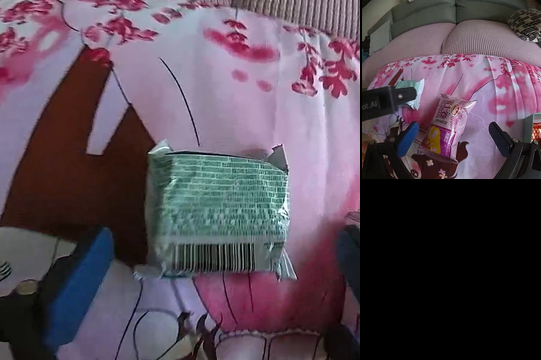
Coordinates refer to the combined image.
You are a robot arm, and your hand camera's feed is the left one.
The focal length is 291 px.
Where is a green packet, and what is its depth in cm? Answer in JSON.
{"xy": [219, 215], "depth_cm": 11.6}
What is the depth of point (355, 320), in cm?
12.8
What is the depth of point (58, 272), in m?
0.076
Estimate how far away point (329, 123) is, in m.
0.178
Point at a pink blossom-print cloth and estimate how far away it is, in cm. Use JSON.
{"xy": [318, 130], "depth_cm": 17.5}
